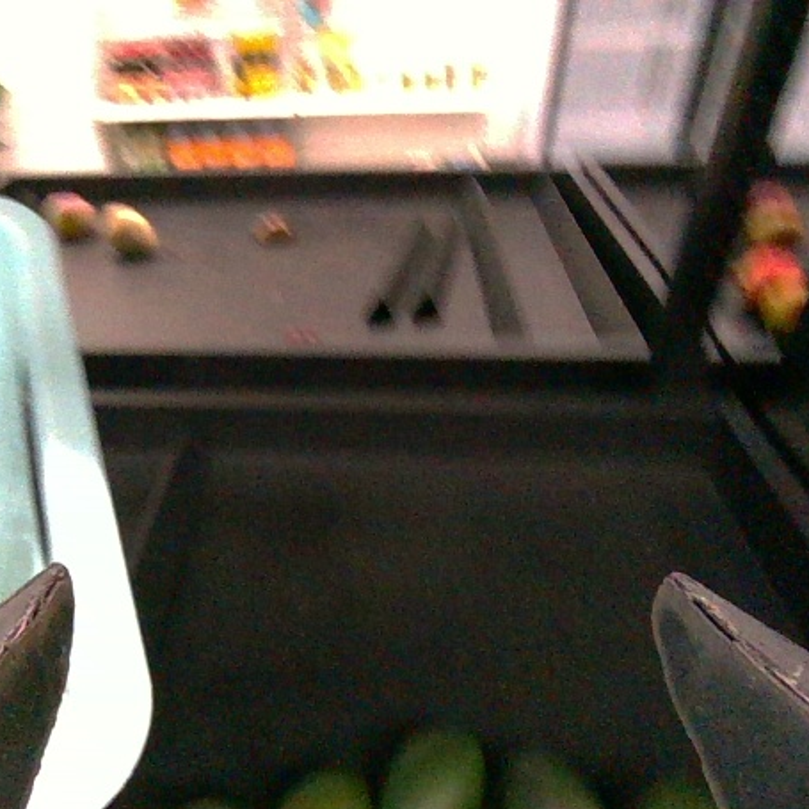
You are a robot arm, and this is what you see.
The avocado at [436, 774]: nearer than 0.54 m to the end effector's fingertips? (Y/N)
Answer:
Y
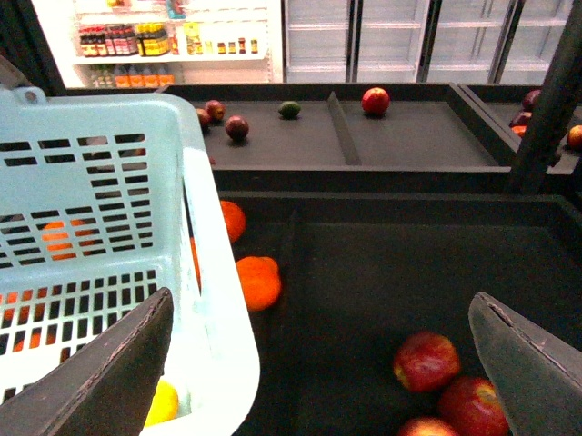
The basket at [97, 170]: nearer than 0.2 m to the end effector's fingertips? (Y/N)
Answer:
N
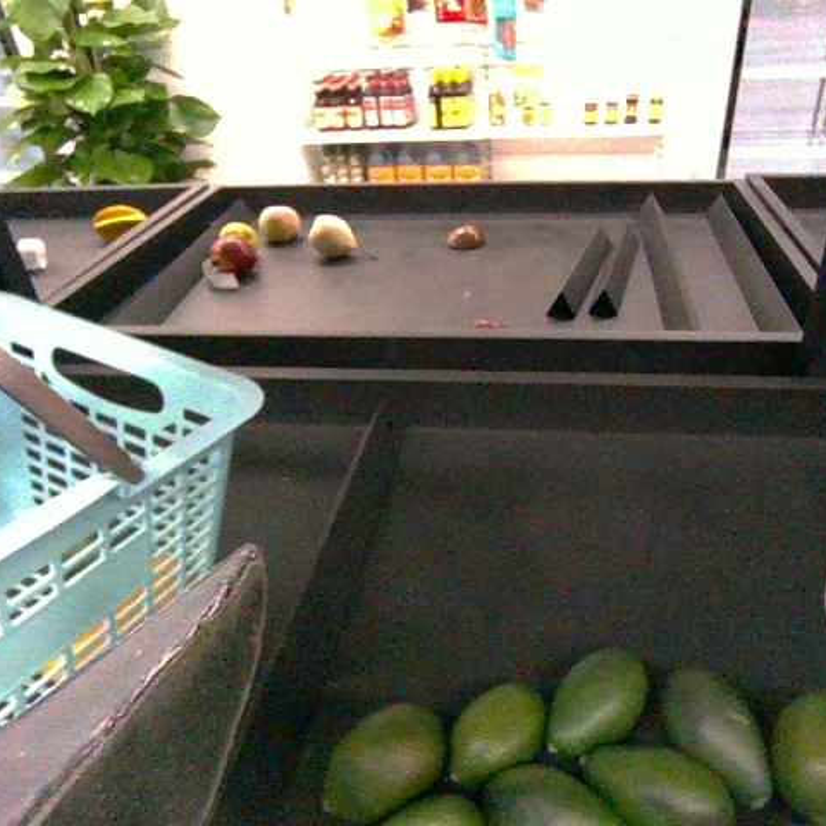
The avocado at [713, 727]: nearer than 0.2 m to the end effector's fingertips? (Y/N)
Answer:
N
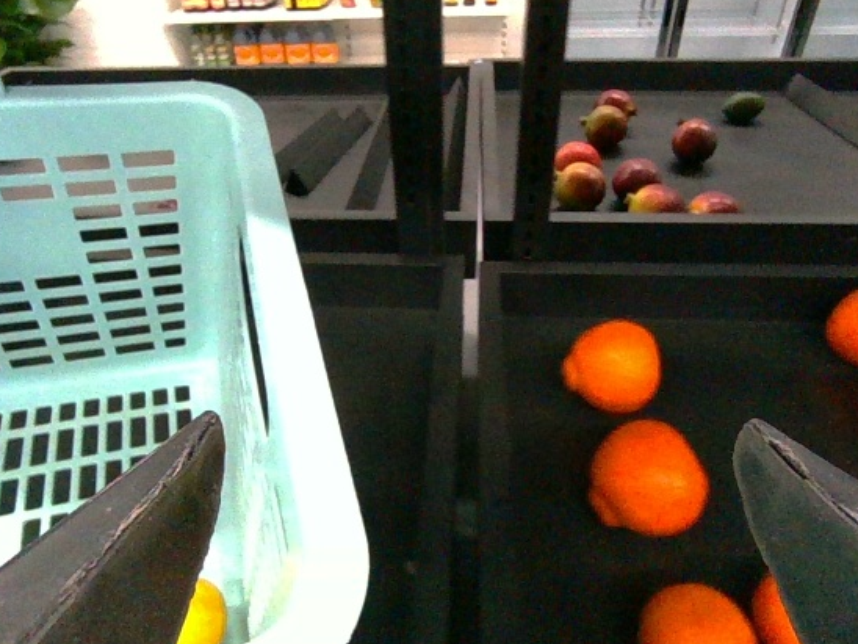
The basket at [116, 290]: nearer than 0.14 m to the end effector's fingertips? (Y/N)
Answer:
N
